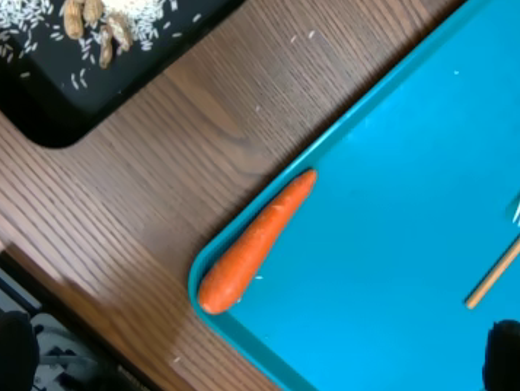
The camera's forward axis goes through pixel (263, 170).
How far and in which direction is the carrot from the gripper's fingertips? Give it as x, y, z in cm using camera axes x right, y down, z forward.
(-2.1, 4.3, 26.4)
